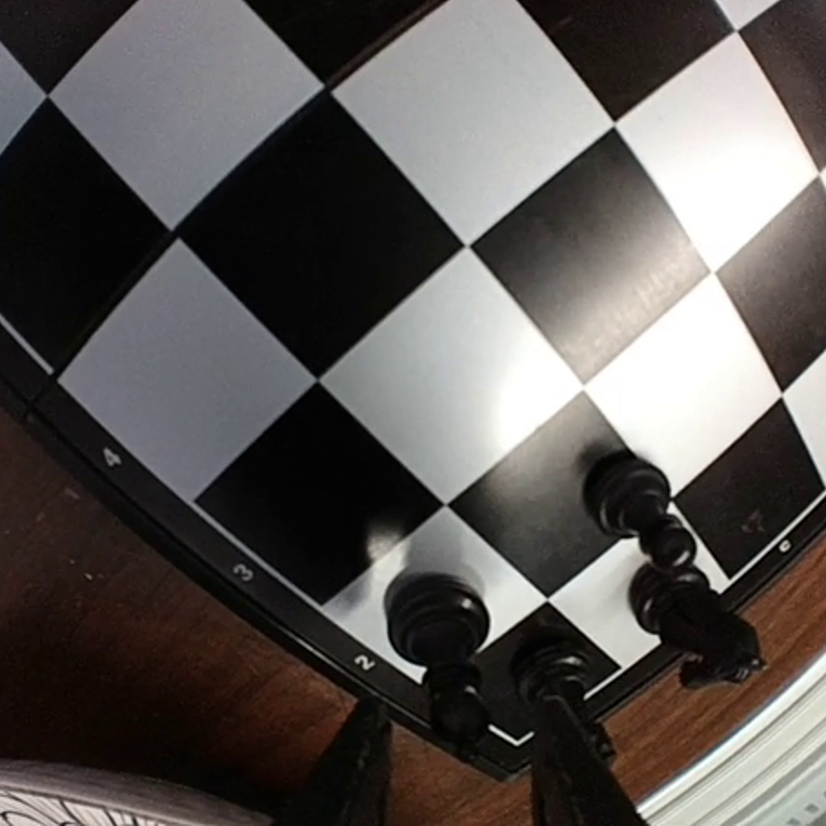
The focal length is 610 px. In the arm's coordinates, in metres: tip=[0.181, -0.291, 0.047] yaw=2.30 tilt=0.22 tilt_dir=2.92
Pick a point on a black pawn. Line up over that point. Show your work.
Black pawn: pixel (437, 617)
Where the gripper would land: (463, 725)
Error right in the image ≈ -0.002 m
Error up in the image ≈ 0.011 m
Image right, in the arm's axes = (cos(yaw), sin(yaw)) = (cos(2.30), sin(2.30)) = (-0.666, 0.746)
Image up, in the arm's axes = (-sin(yaw), cos(yaw)) = (-0.746, -0.666)
Move = error right × image right + error up × image up = -0.002 × (-0.666, 0.746) + 0.011 × (-0.746, -0.666) = (-0.007, -0.009) m
New position = tip + move = (0.181, -0.291) + (-0.007, -0.009) = (0.174, -0.300) m
Length of the move = √((-0.007)² + (-0.009)²) = 0.011 m
Lined up before moving (within 0.02 m)? 0.011 < 0.02, so yes
